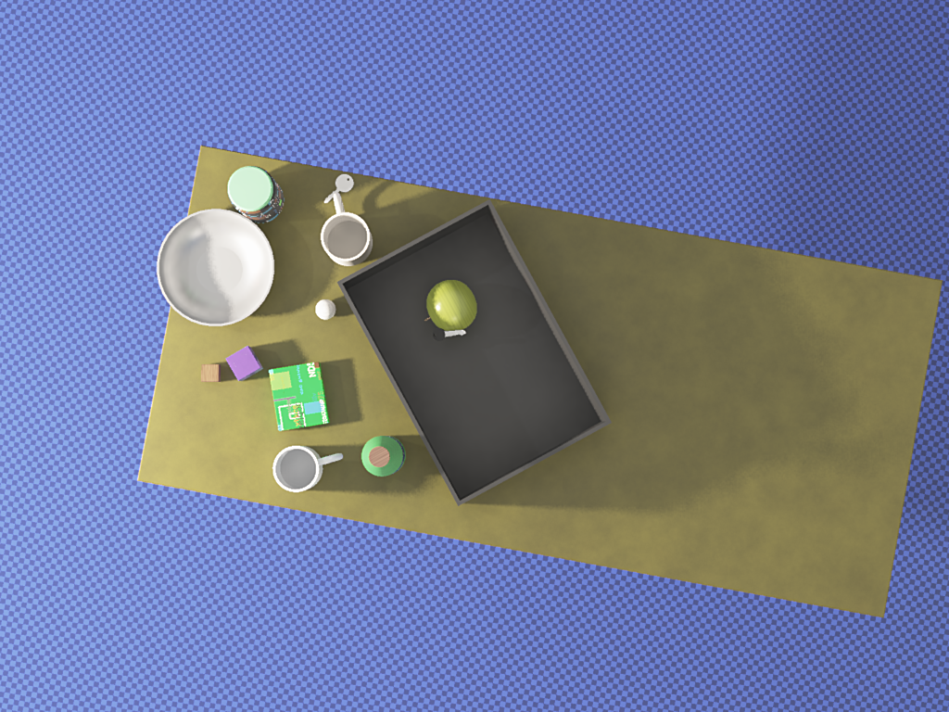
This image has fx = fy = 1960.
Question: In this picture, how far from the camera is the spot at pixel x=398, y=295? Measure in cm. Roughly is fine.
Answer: 304

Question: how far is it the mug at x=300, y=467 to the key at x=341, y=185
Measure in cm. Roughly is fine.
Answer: 44

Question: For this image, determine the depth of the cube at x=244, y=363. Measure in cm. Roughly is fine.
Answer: 300

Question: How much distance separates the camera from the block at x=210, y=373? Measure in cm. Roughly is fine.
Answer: 302

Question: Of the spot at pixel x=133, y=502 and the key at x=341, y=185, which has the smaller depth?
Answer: key at x=341, y=185

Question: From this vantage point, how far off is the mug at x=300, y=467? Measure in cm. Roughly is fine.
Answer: 303

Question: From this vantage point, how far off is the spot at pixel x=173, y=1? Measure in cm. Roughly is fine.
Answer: 387

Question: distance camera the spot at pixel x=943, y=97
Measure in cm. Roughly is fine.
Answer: 386

